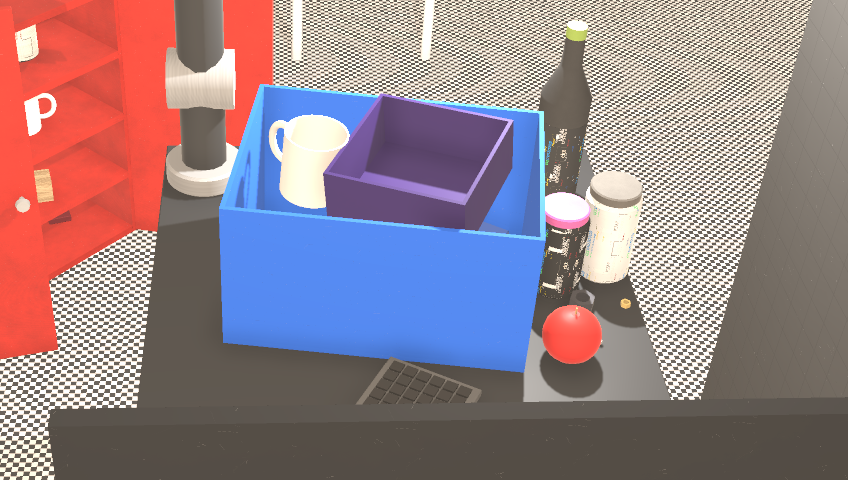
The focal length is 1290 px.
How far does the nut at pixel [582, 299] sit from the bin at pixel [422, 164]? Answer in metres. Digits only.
0.30
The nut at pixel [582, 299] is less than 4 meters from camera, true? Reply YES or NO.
YES
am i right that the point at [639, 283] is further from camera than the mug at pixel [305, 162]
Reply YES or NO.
YES
